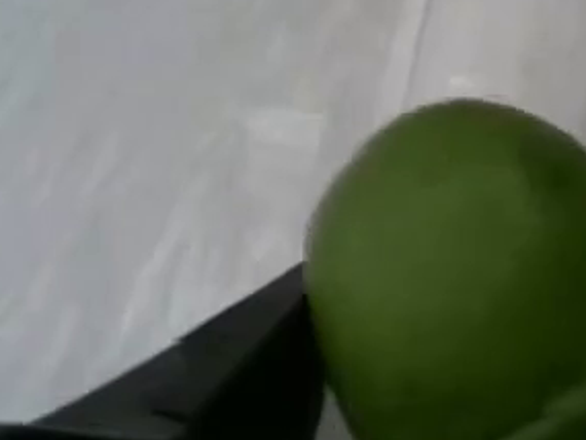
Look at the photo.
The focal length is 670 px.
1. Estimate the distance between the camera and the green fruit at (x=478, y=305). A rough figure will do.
The depth is 78 mm.
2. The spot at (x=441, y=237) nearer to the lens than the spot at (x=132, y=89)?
yes
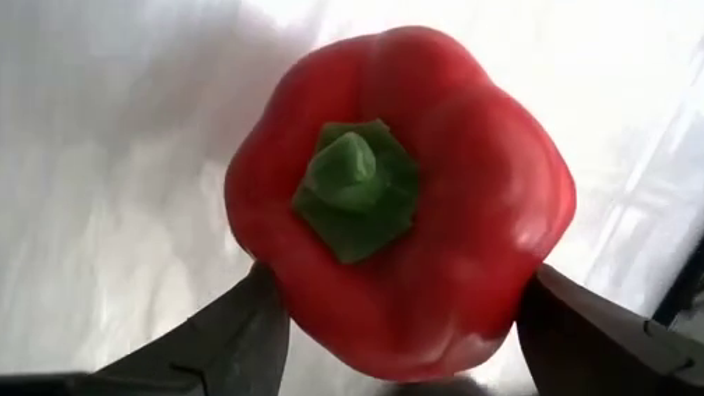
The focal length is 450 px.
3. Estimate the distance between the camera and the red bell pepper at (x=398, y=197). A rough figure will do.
The depth is 89 mm.
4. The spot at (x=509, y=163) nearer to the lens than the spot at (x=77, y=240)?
yes
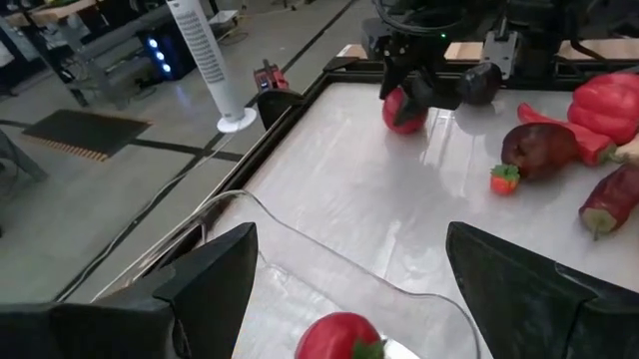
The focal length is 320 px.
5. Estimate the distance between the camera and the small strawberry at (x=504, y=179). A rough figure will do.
The depth is 361 mm.
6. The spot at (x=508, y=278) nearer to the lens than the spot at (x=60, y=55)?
yes
